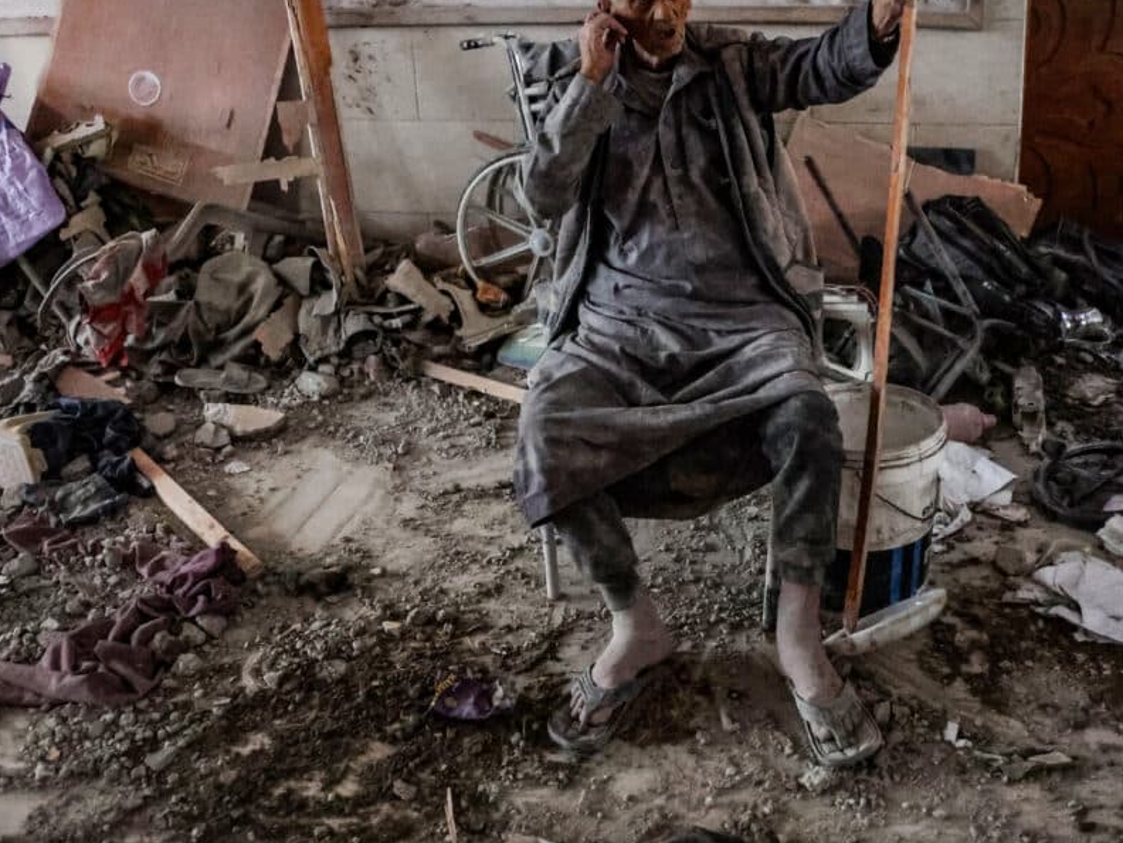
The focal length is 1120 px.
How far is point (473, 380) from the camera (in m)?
4.172
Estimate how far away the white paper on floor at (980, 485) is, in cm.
336.1
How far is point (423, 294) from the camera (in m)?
4.570
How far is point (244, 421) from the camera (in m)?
3.932
